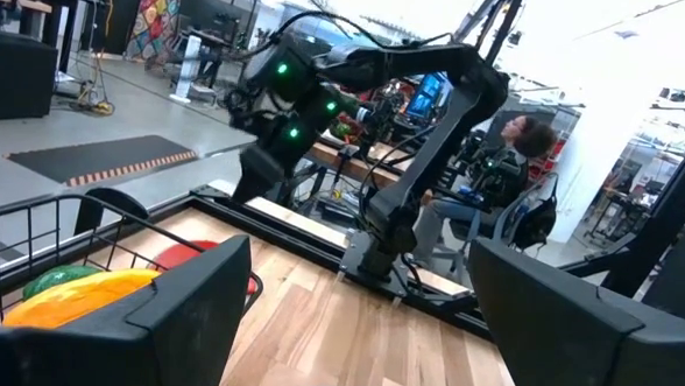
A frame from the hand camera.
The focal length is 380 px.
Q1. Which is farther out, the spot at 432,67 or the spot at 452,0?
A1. spot at 452,0

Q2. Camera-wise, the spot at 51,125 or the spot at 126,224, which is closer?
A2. spot at 126,224

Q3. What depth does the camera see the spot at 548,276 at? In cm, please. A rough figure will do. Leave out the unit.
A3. 8

